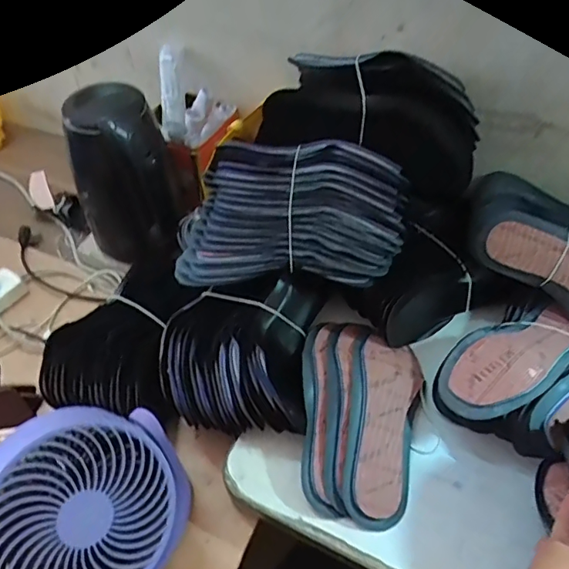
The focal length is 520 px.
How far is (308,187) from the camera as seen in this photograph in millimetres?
627

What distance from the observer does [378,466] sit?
59.8 centimetres

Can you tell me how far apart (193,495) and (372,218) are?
0.414 meters

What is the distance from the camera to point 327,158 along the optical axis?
2.014 feet

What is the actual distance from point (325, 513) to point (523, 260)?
383 millimetres

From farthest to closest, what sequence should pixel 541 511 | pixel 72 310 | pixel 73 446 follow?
pixel 72 310 → pixel 541 511 → pixel 73 446

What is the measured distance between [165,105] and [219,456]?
559 millimetres

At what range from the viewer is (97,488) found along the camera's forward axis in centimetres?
48.4

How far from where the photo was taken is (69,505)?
46.9 centimetres

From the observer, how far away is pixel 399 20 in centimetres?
62.7

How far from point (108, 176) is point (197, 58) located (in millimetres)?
254

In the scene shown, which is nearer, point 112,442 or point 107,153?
point 112,442

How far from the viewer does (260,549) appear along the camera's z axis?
97.5cm

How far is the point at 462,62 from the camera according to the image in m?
0.615

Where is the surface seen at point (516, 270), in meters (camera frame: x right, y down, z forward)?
(0.294, -0.018, 0.659)

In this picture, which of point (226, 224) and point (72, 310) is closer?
point (226, 224)

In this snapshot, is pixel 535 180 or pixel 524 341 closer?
pixel 524 341

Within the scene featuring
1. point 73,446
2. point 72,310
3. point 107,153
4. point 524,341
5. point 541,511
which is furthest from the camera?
point 72,310

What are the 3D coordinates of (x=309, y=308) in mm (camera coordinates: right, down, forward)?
(34, 33, 698)

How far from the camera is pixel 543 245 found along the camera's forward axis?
2.036 ft

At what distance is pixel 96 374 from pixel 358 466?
33.0cm

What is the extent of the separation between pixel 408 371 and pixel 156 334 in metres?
0.325

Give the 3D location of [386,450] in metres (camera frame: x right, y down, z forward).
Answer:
(0.119, 0.194, 0.605)
